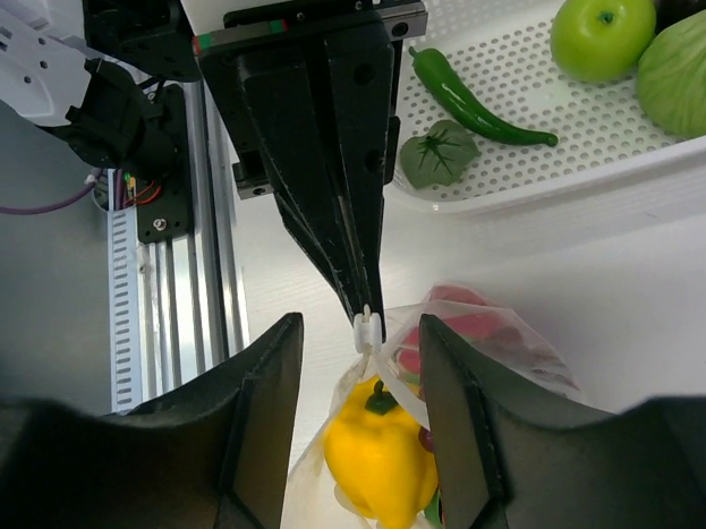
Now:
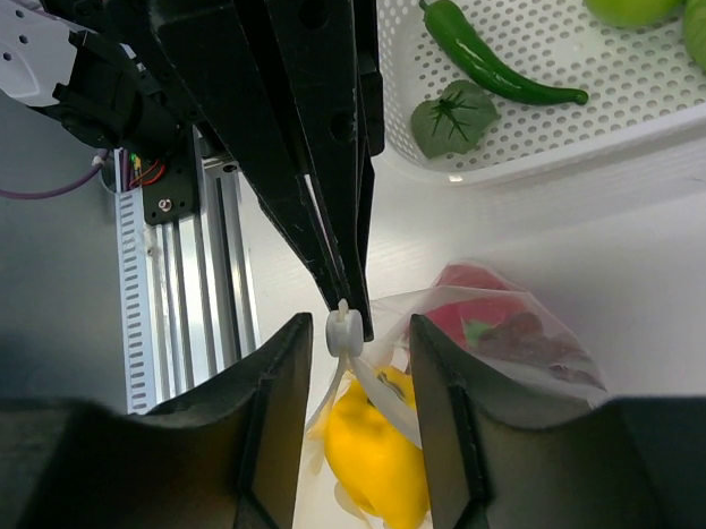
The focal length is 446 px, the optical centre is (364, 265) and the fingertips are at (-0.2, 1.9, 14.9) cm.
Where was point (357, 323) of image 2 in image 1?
[378, 324]
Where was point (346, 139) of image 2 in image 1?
[375, 171]
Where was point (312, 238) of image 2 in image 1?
[341, 251]
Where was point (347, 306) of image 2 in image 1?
[369, 310]
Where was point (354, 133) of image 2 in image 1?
[382, 166]
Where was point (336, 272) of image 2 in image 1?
[359, 281]
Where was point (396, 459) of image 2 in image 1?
[393, 460]
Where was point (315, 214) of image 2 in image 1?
[345, 231]
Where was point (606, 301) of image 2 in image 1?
[577, 319]
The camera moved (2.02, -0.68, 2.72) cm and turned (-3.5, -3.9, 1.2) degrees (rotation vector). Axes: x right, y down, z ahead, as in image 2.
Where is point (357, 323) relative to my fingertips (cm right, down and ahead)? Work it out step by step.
Match in image 1: (378, 324)
Lens distortion: small
Without the rotation = (378, 324) rotated by (3.5, 3.9, -1.2) degrees = (409, 296)
Disparity in x = 409 - 357 = 52 px
Pixels from centre = 409 - 364 = 45 px
Depth = (focal length * move right - pixels from centre * move ahead) / disparity = (446 * 2.02 - 45 * 2.72) / 52 = (900.92 - 122.4) / 52 = 778.52 / 52 = 15.0 cm
Right of the camera = (x - centre x) * depth / focal length = (357 - 364) * 15.0 / 446 = -0.2 cm
Down from the camera = (y - centre y) * depth / focal length = (323 - 265) * 15.0 / 446 = 2.0 cm
Offset = (right, down, depth) - fingertips = (-0.2, 2.0, 15.0) - (-0.2, 1.9, 14.9) = (0.0, 0.1, 0.1) cm
Is that point where the fingertips would close? yes
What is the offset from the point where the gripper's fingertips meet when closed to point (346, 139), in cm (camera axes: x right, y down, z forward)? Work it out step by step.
Match in image 1: (375, 171)
Lens distortion: small
Without the rotation = (375, 171) rotated by (3.5, 3.9, -1.2) degrees = (404, 141)
Disparity in x = 404 - 346 = 58 px
Pixels from centre = 404 - 364 = 40 px
Depth = (focal length * move right - pixels from centre * move ahead) / disparity = (446 * 2.02 - 40 * 2.72) / 58 = (900.92 - 108.8) / 58 = 792.12 / 58 = 13.7 cm
Right of the camera = (x - centre x) * depth / focal length = (346 - 364) * 13.7 / 446 = -0.6 cm
Down from the camera = (y - centre y) * depth / focal length = (139 - 265) * 13.7 / 446 = -3.9 cm
Offset = (right, down, depth) - fingertips = (-0.6, -3.9, 13.7) - (-0.2, 1.9, 14.9) = (-0.4, -5.8, -1.2) cm
Is that point where the fingertips would close? no
